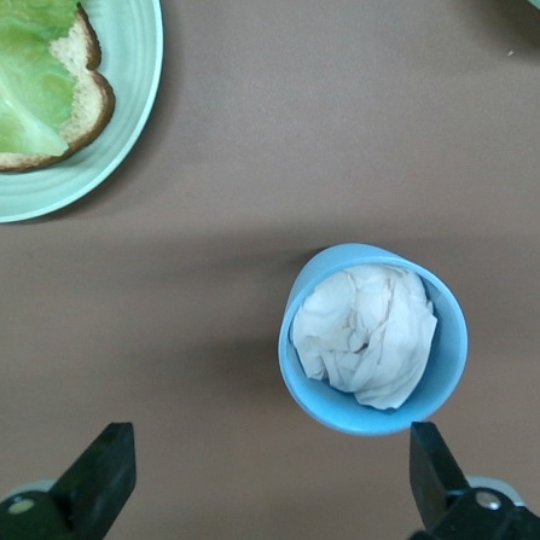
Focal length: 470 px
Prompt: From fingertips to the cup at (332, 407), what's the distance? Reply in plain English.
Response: 0.056 m from the fingertips.

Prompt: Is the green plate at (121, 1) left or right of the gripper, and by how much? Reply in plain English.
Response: For the green plate: 0.090 m left.

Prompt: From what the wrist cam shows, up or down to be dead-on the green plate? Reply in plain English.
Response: Up, toward the green plate.

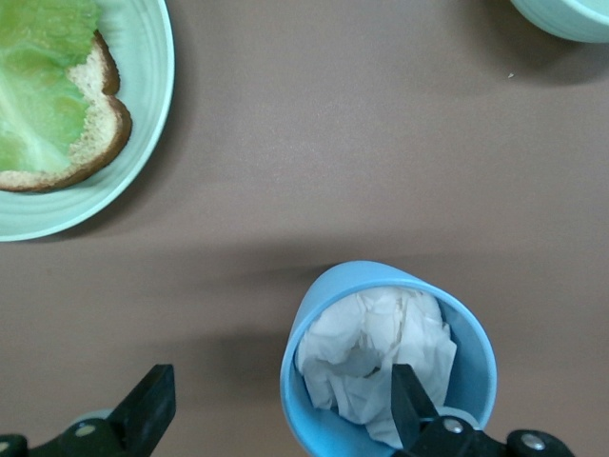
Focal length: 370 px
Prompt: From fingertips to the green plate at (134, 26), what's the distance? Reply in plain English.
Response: 0.210 m from the fingertips.

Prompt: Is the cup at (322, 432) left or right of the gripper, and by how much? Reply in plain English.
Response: For the cup at (322, 432): 0.016 m right.

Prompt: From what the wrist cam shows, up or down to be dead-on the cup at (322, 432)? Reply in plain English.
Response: Down, toward the cup at (322, 432).

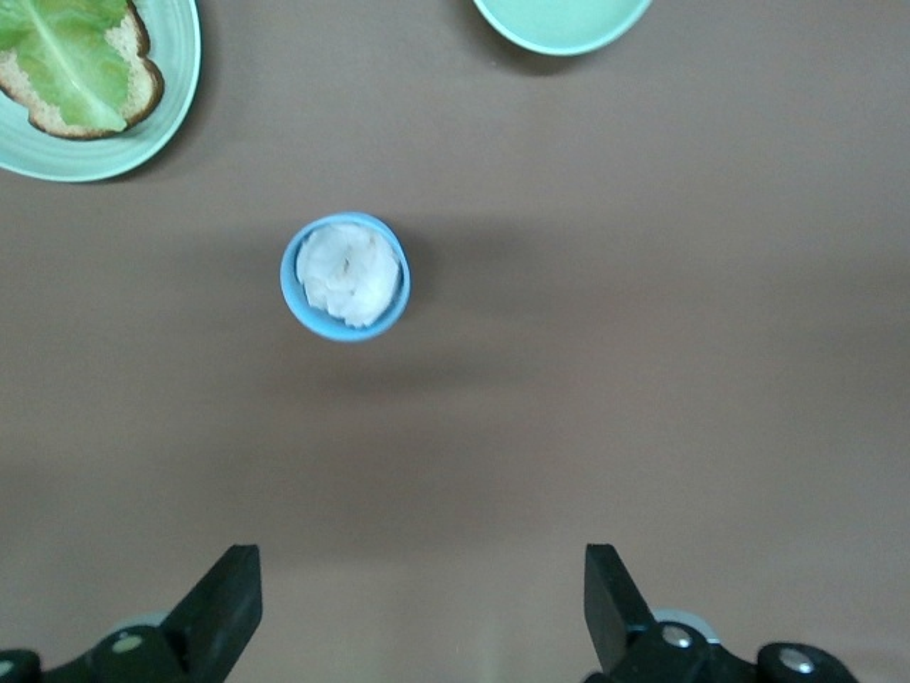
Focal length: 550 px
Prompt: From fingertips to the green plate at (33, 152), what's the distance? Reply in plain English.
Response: 0.407 m from the fingertips.

